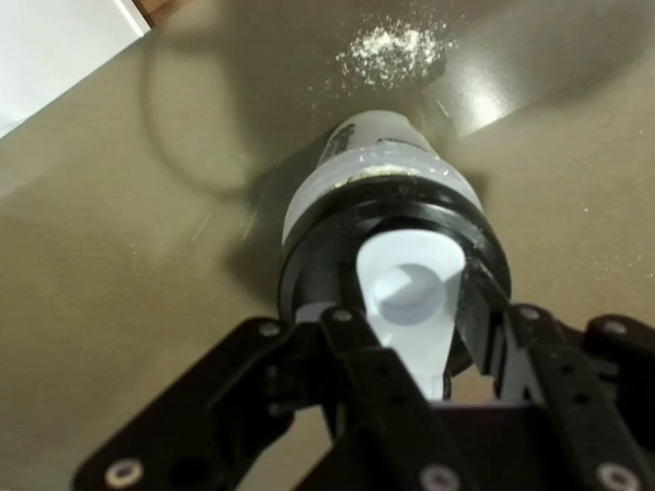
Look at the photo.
Q: Using depth, how far is pixel 294,50 from pixel 404,339?
A: roughly 20.6 cm
Q: Need to know the nearer one: pixel 396,179 or pixel 504,127.
A: pixel 396,179
Q: Pixel 599,38 or the lid at 323,262, farther from camera?
A: pixel 599,38
Q: Quick check: how far is the lid at 323,262 from pixel 504,127?
A: roughly 19.7 cm
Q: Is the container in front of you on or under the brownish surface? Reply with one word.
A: On
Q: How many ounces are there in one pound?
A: There are 16 ounces in one pound.
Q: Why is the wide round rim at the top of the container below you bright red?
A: It isn't red; the wide round rim is black.
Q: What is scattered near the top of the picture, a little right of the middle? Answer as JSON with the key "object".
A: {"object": "white powder"}
